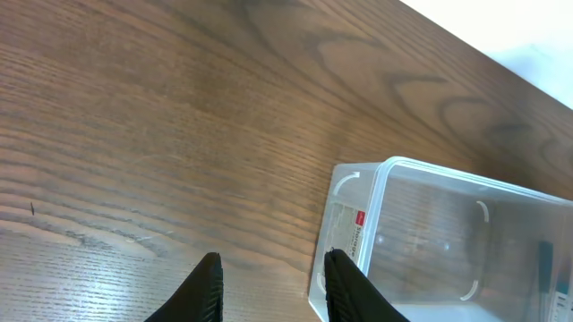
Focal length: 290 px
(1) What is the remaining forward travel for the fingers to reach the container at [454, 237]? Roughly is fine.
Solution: approximately 25 centimeters
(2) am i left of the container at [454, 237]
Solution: yep
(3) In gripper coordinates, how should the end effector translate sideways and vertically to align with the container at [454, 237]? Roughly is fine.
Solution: right by 24 centimeters / down by 21 centimeters
